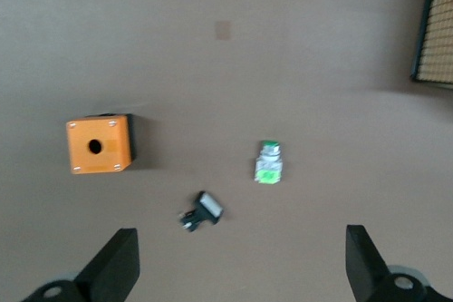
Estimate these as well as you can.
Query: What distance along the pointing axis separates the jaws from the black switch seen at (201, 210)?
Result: The fingertips would draw even with the black switch seen at (201, 210) after a forward move of 37.0 cm.
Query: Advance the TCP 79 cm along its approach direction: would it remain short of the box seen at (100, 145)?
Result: no
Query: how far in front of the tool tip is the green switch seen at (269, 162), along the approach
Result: The approach depth from the fingertips to the green switch seen at (269, 162) is about 38.0 cm.
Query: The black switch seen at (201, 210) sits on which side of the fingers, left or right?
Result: The black switch seen at (201, 210) lies to the gripper's left.
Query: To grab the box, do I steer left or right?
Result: To line up with the box, the gripper must shift left.
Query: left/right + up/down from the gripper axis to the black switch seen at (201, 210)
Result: The sideways and vertical offset from the gripper's axis to the black switch seen at (201, 210) is 9.1 cm to the left and 14.0 cm down.
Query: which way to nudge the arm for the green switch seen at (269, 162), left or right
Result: To bring the tool in line with the green switch seen at (269, 162), nudge it right.
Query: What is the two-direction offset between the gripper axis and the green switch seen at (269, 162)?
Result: The in-plane displacement from the gripper axis to the green switch seen at (269, 162) amounts to 1.4 cm to the right and 6.7 cm down.
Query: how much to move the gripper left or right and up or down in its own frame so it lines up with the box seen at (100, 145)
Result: To line the gripper up with the box seen at (100, 145) in its own frame, it should move 23.0 cm to the left and 3.1 cm down.
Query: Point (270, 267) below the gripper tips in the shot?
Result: Yes.
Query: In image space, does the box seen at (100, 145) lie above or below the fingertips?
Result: The box seen at (100, 145) appears above the fingertips in the picture.
